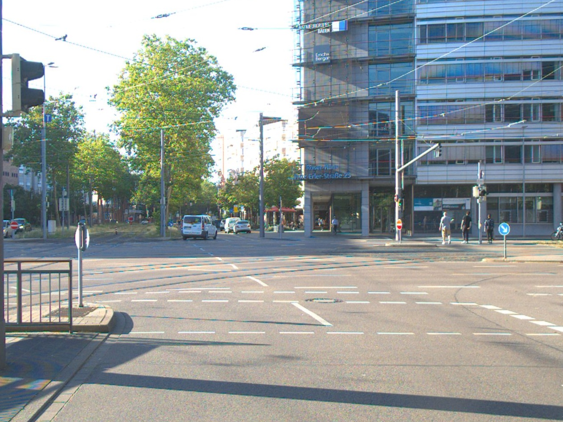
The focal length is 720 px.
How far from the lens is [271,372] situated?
7.33 metres

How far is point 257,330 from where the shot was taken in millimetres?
10212

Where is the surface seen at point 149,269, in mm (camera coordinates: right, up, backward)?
(-4351, -1828, -23403)

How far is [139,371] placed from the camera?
7.49 m

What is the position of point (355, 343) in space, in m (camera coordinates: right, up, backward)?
(0.95, -1.62, -9.24)

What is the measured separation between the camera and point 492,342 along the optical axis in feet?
31.0

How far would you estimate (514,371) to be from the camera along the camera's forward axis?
7.68 metres

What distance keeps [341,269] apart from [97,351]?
1490cm

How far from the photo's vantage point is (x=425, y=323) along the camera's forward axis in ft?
37.2

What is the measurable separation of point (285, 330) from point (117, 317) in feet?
8.86

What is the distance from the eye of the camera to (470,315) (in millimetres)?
12320

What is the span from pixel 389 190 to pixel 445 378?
61.8 m

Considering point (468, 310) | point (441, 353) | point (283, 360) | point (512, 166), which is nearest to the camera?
point (283, 360)

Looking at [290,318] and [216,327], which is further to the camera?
[290,318]

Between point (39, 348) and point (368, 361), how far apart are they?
3863mm

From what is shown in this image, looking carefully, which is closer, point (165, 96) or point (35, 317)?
point (35, 317)

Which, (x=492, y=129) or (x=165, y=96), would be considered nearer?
(x=492, y=129)

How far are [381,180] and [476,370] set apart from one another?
56262mm

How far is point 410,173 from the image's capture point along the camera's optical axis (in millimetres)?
63574

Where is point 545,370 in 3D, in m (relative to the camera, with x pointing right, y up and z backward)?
(2.80, -1.62, -7.81)

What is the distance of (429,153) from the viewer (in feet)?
202

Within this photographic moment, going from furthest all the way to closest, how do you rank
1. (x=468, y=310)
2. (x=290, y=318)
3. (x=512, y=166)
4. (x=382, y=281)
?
1. (x=512, y=166)
2. (x=382, y=281)
3. (x=468, y=310)
4. (x=290, y=318)

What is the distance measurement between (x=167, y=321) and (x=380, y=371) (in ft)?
14.5
